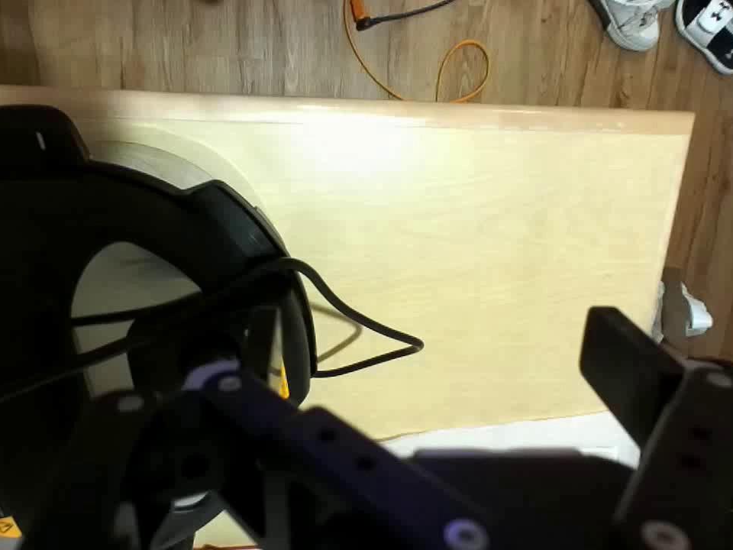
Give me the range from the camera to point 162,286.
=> Somewhere near 30.2 cm.
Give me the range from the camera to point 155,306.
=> Somewhere near 30.4 cm.
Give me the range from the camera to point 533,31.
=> Somewhere near 138.0 cm.
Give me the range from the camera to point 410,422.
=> Somewhere near 68.3 cm.
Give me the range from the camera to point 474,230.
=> Somewhere near 62.2 cm.
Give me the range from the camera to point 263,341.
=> Somewhere near 13.6 cm.
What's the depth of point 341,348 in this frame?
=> Roughly 62.3 cm.
